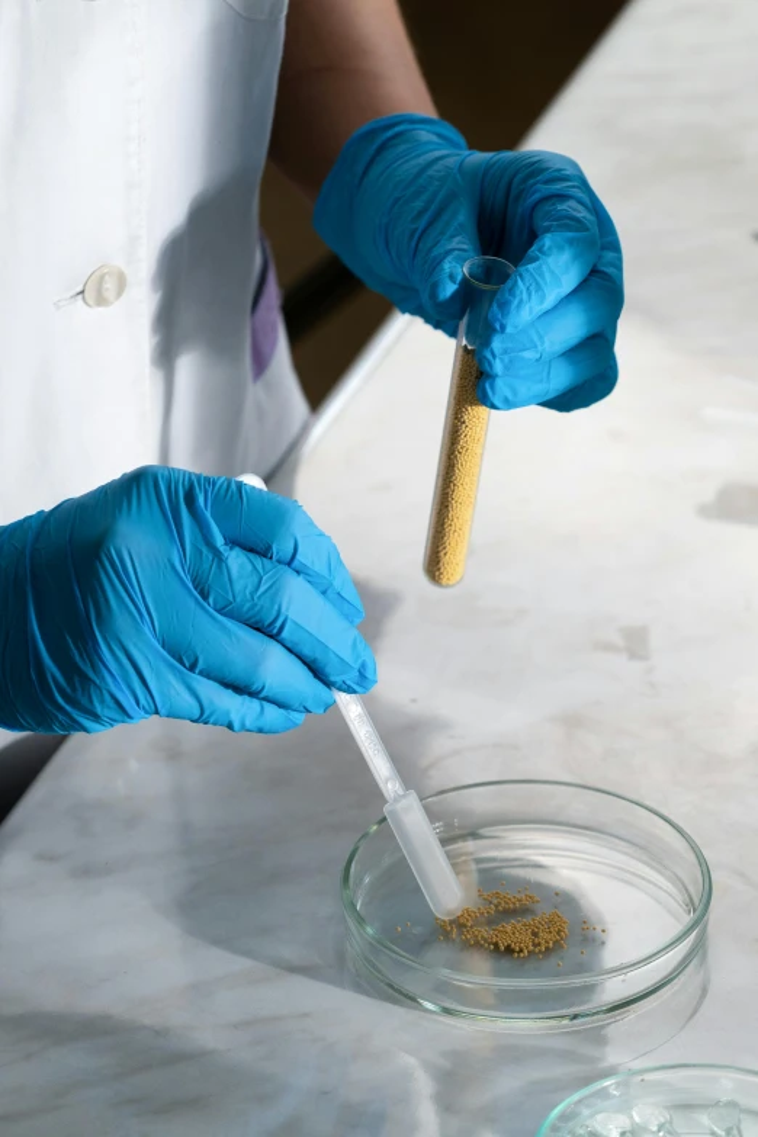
> how wide the glass test tube is in inches?
0.5 inches
> How far does the glass test tube extend at its longest in inches?
4.0 inches
> Tell me how long the glass petri dish at (568, 874) is, end to end. Use inches.
3.8 inches
